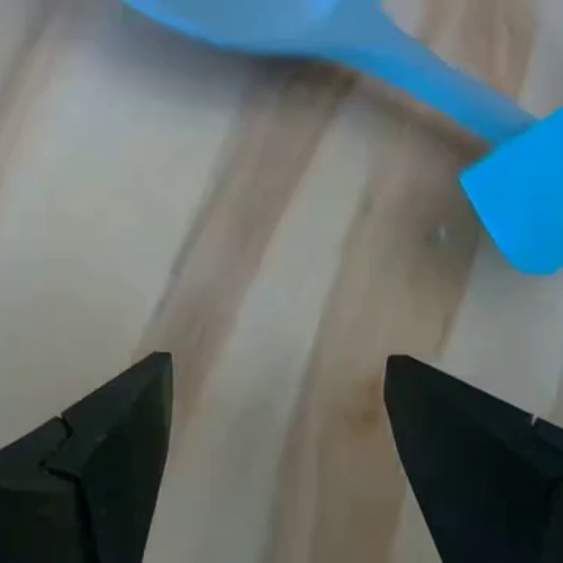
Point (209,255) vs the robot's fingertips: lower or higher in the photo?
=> Higher.
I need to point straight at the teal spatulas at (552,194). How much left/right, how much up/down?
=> 3.1 in to the right, 1.2 in up.
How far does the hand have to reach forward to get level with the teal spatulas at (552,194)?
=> 1.7 in.
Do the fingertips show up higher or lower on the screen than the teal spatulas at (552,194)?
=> Lower.
